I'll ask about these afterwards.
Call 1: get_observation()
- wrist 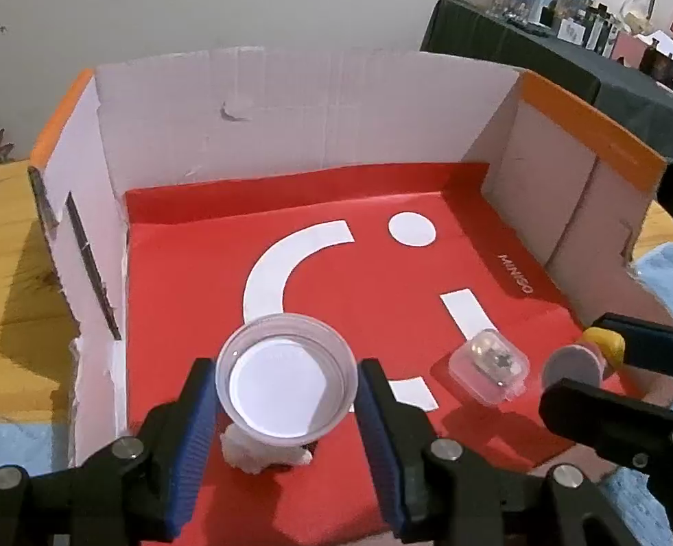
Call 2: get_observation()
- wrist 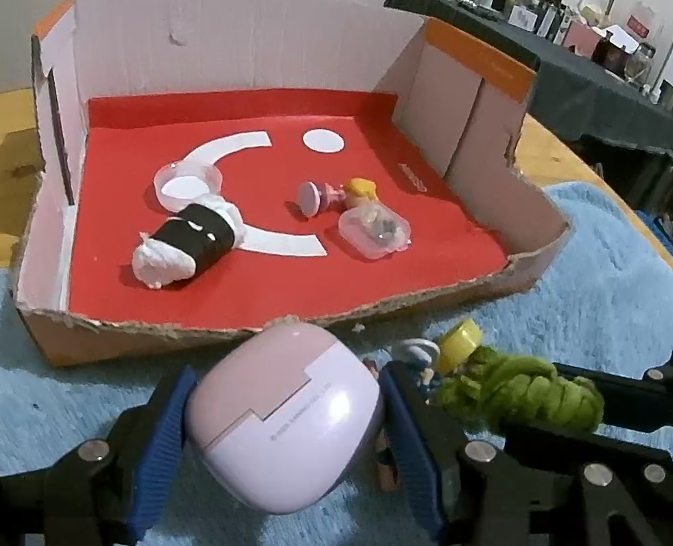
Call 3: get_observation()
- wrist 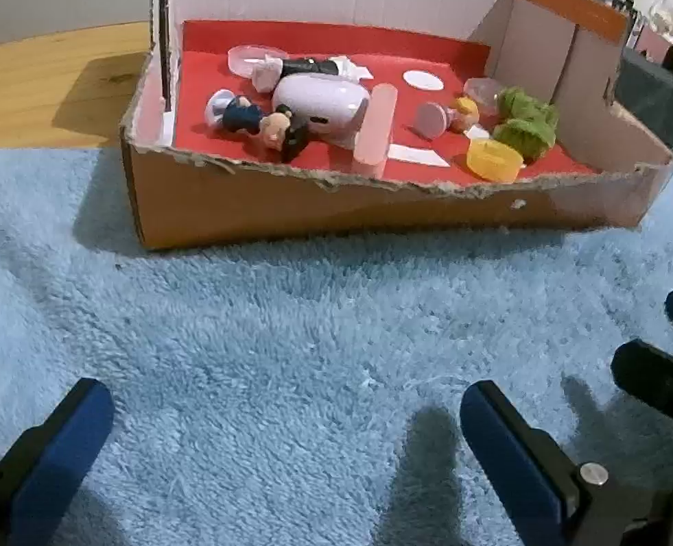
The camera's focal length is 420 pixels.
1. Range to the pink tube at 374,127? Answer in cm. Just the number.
17.7
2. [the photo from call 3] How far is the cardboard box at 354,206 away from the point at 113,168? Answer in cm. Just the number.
11.9
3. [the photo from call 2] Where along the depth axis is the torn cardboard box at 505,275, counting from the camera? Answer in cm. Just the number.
18.0
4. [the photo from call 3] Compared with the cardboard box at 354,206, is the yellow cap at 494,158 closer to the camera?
no
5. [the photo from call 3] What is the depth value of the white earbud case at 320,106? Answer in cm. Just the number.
19.3
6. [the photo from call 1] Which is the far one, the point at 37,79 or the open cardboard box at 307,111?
point at 37,79
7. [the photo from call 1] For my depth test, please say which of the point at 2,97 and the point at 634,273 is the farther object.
point at 2,97
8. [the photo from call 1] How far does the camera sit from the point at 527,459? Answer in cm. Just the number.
16.5
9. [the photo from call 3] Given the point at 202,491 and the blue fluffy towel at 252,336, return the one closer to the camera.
point at 202,491
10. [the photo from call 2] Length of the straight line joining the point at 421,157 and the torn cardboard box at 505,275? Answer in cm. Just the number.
17.6
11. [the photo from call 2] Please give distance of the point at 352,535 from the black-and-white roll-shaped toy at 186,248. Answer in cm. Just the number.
14.1
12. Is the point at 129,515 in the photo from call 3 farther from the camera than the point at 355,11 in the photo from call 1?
no
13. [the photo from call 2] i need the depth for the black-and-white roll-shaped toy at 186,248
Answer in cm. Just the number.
17.9
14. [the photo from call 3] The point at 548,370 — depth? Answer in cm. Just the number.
14.0
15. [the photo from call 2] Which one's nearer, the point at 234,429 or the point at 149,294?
point at 234,429
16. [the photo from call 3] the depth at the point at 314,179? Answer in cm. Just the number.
12.3
